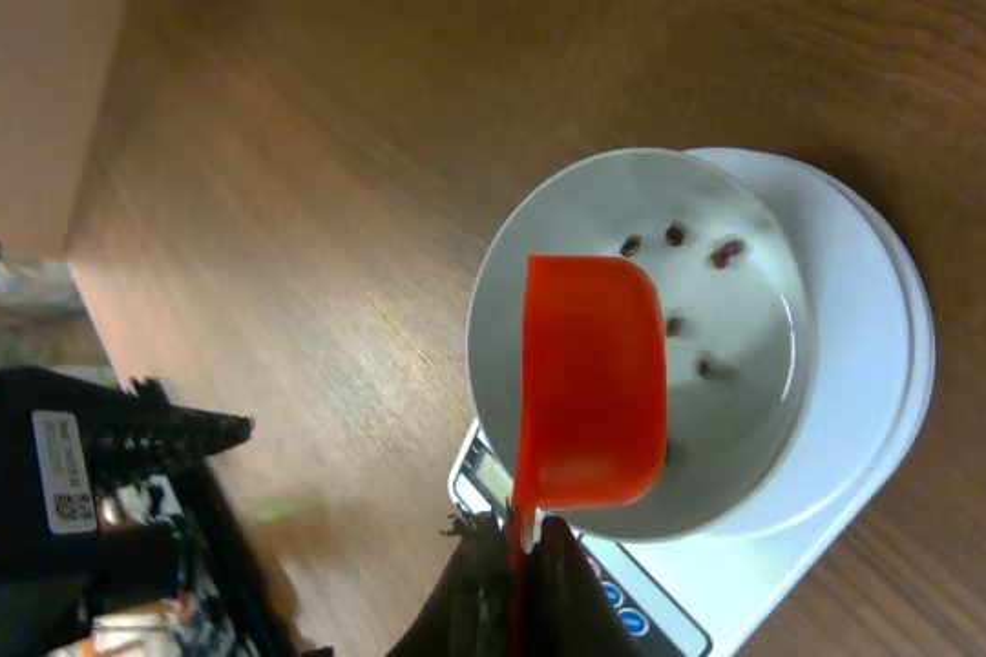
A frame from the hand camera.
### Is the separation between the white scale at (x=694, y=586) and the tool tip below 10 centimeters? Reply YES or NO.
NO

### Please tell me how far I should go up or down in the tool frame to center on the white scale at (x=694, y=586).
11.3 centimeters down

